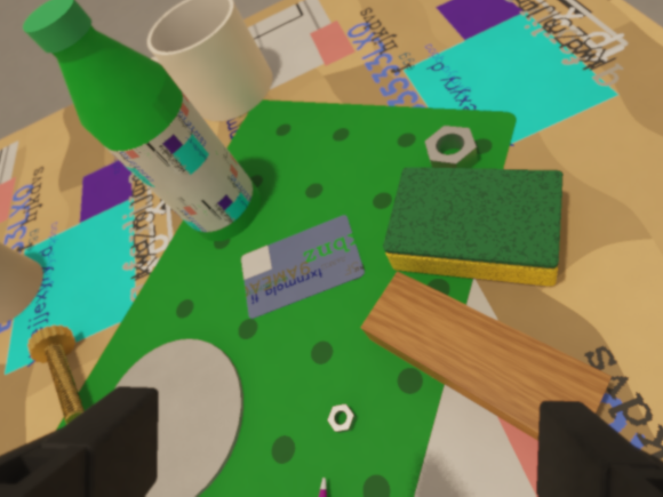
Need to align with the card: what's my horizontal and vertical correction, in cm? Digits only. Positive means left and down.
3.6, -0.9
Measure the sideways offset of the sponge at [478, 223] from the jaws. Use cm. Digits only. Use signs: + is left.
-7.5
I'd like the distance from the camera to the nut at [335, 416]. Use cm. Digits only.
26.6
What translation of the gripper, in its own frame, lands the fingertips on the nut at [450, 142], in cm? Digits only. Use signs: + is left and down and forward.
-7.3, -9.9, 25.0
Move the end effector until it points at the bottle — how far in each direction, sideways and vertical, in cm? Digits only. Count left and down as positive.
11.9, -10.0
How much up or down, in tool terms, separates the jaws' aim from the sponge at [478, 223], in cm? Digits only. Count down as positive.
-4.1
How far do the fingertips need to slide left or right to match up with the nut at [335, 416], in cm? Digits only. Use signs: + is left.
0.9
